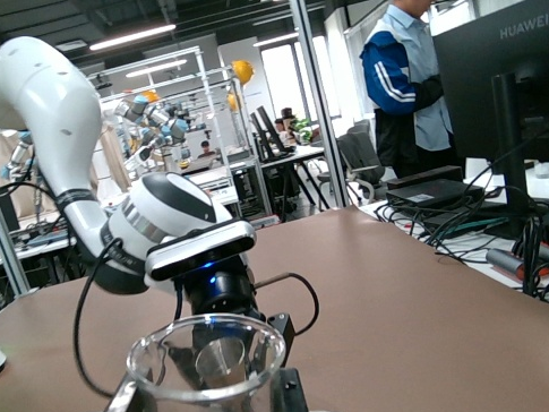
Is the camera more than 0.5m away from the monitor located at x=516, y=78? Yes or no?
yes
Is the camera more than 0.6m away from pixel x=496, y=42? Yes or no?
yes
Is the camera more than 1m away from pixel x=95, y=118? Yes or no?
no
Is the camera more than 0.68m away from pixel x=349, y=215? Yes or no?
yes
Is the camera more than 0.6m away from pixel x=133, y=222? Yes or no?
no
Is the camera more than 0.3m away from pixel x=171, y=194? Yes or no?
yes
